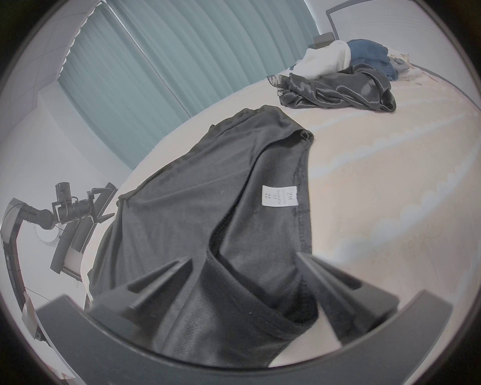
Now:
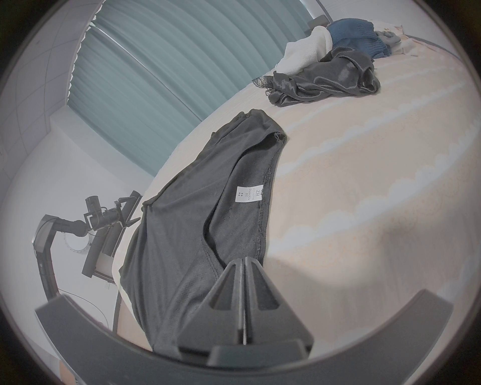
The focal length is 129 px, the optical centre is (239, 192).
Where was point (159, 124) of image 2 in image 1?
[147, 114]
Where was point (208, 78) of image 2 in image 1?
[205, 74]
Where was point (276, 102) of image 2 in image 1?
[288, 103]
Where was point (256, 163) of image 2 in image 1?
[281, 160]
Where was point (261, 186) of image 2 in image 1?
[293, 188]
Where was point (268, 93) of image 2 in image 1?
[280, 93]
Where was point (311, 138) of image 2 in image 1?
[341, 143]
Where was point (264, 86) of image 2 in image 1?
[277, 85]
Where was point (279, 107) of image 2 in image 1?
[292, 108]
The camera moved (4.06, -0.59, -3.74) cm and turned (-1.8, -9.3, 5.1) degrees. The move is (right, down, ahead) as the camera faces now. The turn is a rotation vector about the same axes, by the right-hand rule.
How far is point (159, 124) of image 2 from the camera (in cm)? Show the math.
Match in image 1: (147, 114)
Lens distortion: too large to triangulate
Depth by eye: about 150.4 cm
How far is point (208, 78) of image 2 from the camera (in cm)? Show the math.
Match in image 1: (205, 74)
Lens distortion: too large to triangulate
Depth by eye: about 108.7 cm
